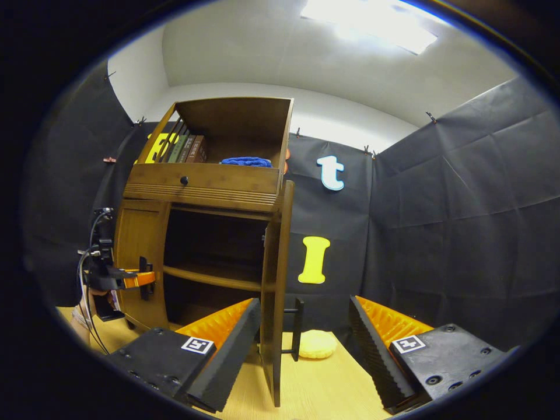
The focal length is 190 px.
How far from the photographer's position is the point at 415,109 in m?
1.589

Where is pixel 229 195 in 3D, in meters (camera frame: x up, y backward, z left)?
(0.046, -0.515, 0.143)

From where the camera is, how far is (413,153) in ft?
2.730

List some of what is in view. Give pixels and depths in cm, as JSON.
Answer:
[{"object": "books", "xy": [178, 149], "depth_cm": 81.0}]

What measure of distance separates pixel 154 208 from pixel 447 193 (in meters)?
1.139

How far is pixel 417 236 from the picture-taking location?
71.4 centimetres

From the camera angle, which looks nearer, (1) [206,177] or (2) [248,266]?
(1) [206,177]

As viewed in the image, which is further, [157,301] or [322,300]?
[322,300]

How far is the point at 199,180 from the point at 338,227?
868 mm

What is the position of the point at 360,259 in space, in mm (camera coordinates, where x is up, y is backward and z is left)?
(-358, -1075, -505)

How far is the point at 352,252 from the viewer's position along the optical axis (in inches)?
42.57

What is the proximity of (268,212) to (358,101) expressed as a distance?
2248 mm

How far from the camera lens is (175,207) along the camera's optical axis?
1.688ft

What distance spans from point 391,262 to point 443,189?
1.698 feet

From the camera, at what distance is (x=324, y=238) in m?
1.088

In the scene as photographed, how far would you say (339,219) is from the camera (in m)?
1.119

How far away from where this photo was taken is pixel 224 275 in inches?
23.82

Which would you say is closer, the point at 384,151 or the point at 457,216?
the point at 457,216
